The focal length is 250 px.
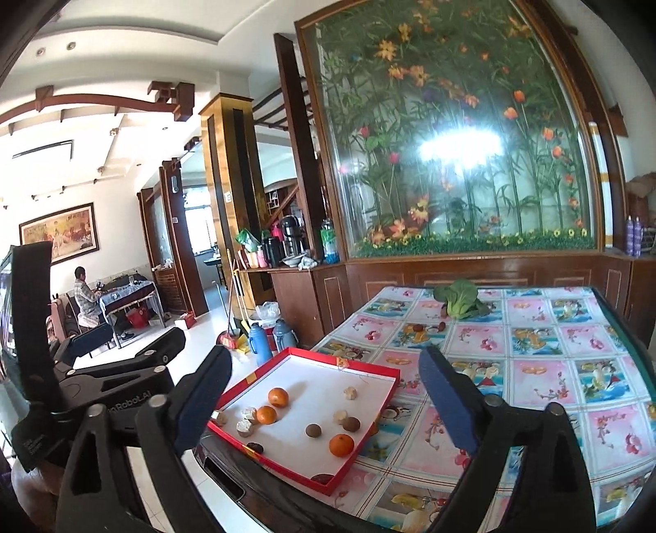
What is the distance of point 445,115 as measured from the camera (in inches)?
46.69

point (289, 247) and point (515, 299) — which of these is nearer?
point (515, 299)

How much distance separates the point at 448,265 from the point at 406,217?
40.1 cm

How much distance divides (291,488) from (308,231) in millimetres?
1756

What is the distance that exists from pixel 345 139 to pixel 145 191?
444.0 centimetres

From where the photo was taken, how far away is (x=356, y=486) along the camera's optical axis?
0.23 metres

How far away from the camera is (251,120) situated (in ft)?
7.29

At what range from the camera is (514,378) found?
1.088ft

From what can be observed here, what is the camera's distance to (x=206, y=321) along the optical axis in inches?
129.11

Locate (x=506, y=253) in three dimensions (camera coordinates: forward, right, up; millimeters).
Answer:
(1170, 1042, 134)

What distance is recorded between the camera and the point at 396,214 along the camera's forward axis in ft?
5.10

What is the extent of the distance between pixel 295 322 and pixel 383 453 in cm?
177.1

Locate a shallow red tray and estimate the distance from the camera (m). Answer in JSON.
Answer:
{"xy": [326, 408], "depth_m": 0.383}

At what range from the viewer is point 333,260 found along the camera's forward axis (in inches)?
70.75

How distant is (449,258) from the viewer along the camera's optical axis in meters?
1.36

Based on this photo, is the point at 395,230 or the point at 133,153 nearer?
the point at 395,230

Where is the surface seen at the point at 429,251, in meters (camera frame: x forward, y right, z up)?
(1.498, 0.660, 0.166)

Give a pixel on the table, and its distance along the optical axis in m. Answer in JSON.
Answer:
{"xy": [533, 369], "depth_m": 0.329}

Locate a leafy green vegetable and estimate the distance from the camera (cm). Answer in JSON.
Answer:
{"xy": [459, 304], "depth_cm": 59.4}

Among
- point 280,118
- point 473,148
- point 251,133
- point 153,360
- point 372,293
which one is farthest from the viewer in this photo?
point 280,118
